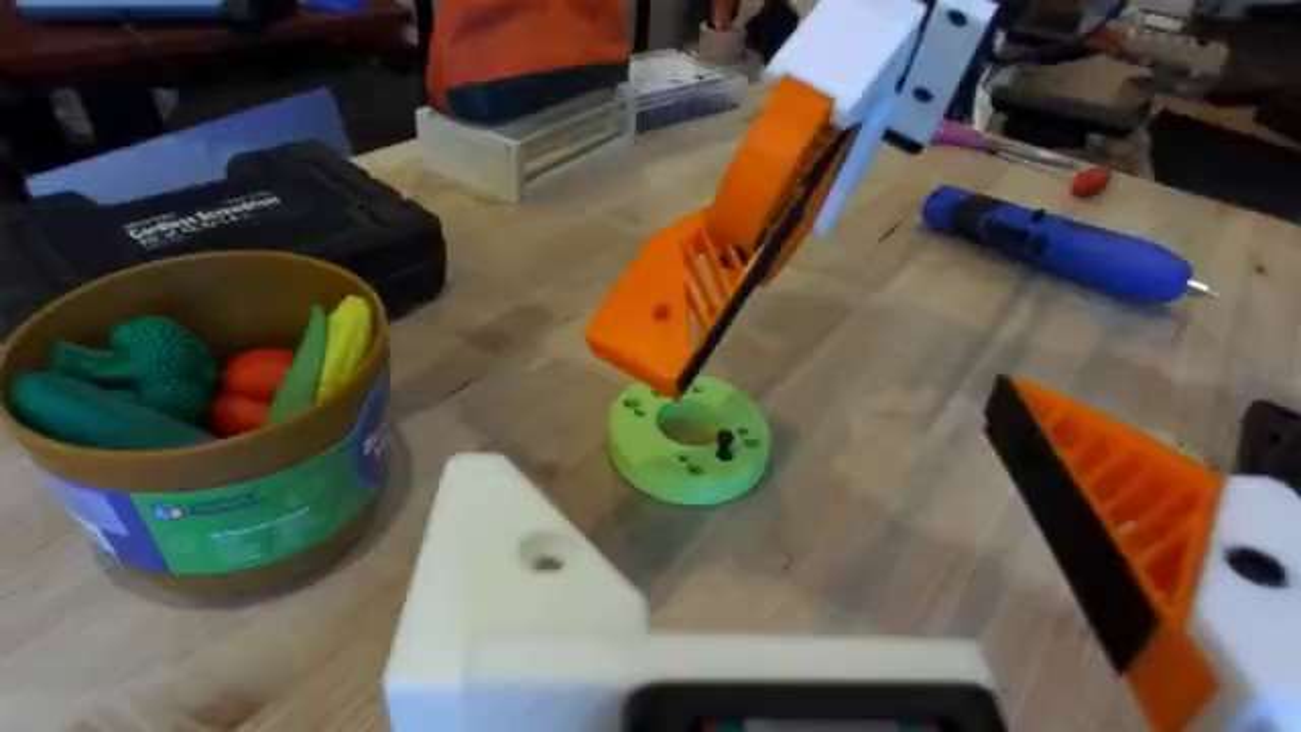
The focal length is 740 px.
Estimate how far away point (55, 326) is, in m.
0.301
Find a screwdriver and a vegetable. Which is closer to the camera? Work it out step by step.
Screwdriver: pixel (1123, 265), depth ≈ 56.2 cm
Vegetable: pixel (155, 364), depth ≈ 29.8 cm
Depths: 29.8 < 56.2
Closer: vegetable
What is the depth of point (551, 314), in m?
0.503
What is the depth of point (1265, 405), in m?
0.457
